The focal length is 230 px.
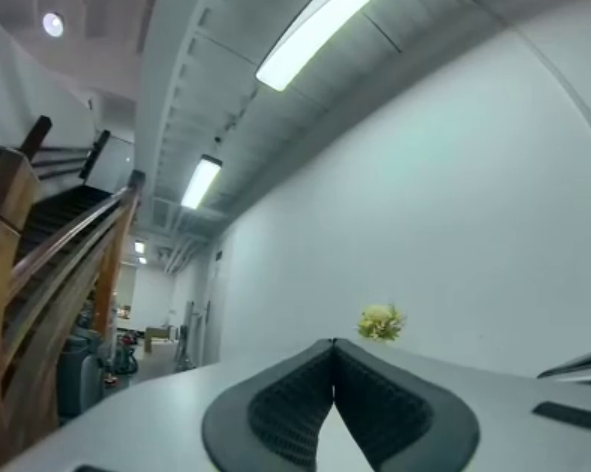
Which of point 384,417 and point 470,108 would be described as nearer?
point 384,417

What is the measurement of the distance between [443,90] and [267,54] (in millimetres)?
895

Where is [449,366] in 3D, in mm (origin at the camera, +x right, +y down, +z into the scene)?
(470, 422, 554)

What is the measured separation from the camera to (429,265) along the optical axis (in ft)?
2.341

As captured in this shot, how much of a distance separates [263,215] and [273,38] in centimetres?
149.7

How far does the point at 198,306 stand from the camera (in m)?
3.654

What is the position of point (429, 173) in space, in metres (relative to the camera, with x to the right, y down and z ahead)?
(0.537, -0.259, 0.794)

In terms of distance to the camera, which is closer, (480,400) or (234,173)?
(480,400)

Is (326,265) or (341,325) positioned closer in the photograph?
(341,325)

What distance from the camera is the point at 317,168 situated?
1579 millimetres

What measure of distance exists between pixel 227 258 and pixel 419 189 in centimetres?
258.0

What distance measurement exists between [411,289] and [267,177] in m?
2.025

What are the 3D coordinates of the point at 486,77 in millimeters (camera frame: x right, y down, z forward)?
(767, -676, 614)

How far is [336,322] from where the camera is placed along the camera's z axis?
103.9cm

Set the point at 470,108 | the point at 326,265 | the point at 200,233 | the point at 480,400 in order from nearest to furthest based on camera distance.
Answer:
the point at 480,400 → the point at 470,108 → the point at 326,265 → the point at 200,233

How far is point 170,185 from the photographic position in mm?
3109

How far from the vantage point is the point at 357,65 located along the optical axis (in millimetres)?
1286

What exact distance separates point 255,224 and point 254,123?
3.207 ft

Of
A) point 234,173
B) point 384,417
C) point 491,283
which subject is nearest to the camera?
point 384,417

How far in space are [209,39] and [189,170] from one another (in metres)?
1.766

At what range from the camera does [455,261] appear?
63.4 cm

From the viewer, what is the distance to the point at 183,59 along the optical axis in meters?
1.287

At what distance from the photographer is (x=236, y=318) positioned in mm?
2183
